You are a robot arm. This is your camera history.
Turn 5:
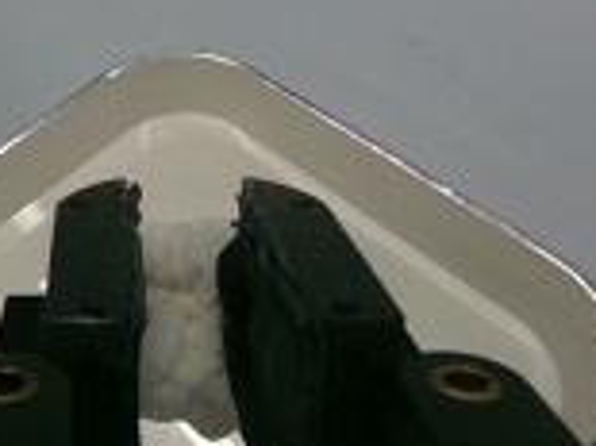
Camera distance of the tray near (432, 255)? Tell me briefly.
I'd estimate 20.8 centimeters.

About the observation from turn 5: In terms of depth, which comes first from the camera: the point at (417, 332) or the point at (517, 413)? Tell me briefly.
Looks like the point at (517, 413).

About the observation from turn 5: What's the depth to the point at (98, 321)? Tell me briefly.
The camera is 7.3 centimeters from the point at (98, 321).

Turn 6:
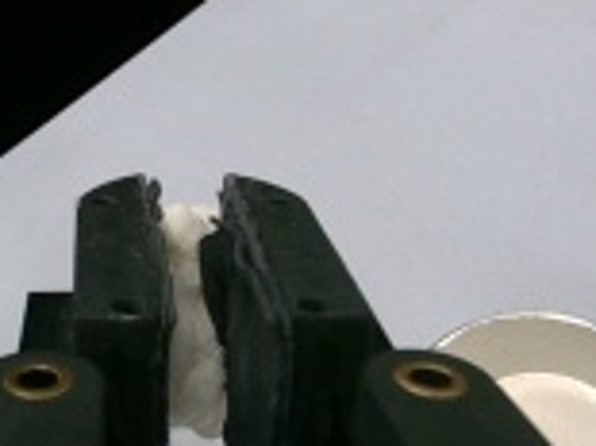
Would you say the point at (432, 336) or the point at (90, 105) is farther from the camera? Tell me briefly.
It's the point at (90, 105).

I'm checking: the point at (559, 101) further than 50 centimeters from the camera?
No.

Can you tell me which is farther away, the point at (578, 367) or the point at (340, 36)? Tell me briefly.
The point at (340, 36) is the farther one.

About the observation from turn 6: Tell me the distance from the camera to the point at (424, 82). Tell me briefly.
38.4 centimeters or so.

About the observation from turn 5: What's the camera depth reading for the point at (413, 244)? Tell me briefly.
21.1 centimeters from the camera.

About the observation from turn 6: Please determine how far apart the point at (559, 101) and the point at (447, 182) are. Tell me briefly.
~5.3 centimeters

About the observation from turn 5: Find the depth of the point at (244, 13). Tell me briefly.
Close to 27.3 centimeters.

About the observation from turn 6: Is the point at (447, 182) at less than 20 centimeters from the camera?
No.

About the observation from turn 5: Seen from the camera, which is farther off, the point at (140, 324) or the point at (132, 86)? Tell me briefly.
That would be the point at (132, 86).

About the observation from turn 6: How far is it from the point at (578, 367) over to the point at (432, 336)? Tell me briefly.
About 4.7 centimeters.

